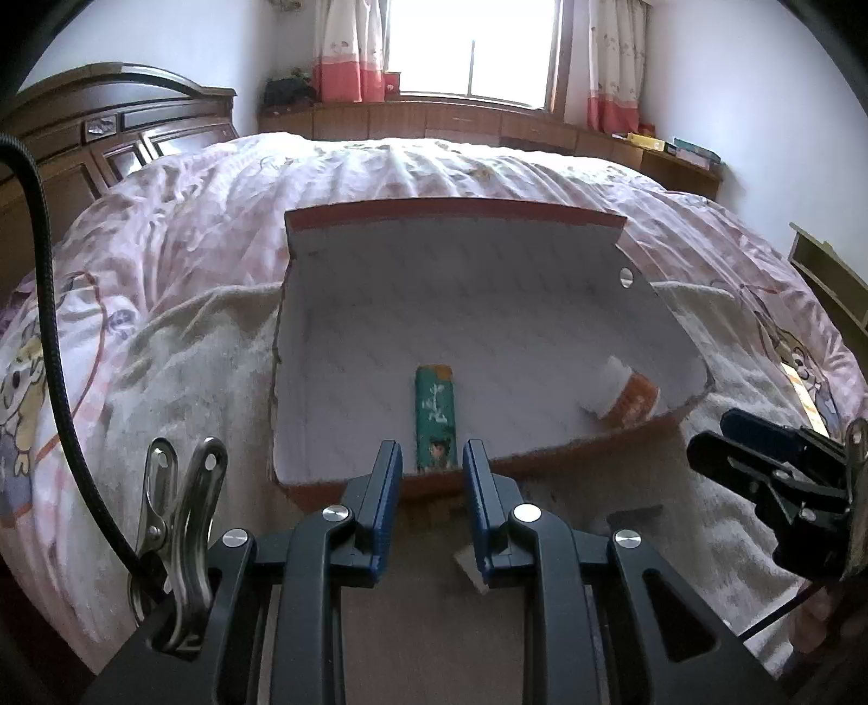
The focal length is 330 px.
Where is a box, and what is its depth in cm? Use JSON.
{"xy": [455, 260], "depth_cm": 25.0}
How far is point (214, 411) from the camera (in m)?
0.187
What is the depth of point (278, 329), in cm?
17.0
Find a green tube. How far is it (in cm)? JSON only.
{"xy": [434, 415], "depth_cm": 19.1}
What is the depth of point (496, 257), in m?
0.255
